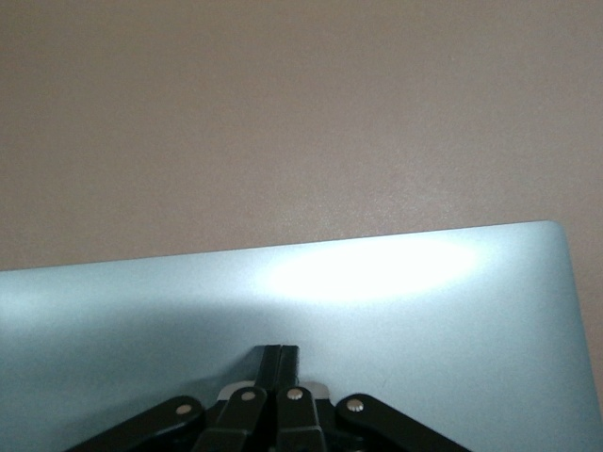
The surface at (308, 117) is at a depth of 0.197m.
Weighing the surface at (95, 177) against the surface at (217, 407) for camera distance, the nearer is the surface at (217, 407).
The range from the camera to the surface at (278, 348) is 0.156m.
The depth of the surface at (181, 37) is 0.193m.
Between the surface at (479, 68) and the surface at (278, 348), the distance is 0.198m.
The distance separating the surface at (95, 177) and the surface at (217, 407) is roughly 0.125m.
